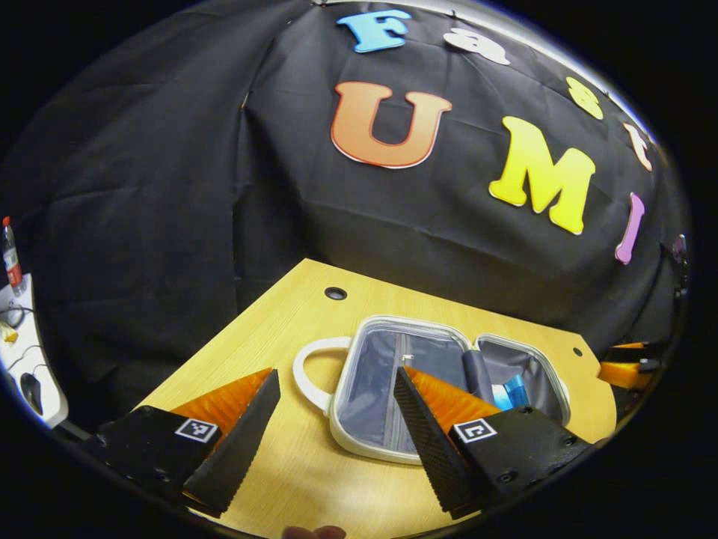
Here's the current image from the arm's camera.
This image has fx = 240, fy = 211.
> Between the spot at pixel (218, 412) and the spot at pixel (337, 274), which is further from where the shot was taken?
the spot at pixel (337, 274)
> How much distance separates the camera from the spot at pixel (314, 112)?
approximately 51.2cm
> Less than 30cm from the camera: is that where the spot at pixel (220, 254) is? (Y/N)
N
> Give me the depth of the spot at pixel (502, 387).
approximately 34.5cm
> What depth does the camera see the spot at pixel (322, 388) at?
approximately 30.1cm
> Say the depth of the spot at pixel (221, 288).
approximately 68.7cm
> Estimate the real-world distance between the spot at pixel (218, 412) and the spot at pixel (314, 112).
approximately 71.1cm
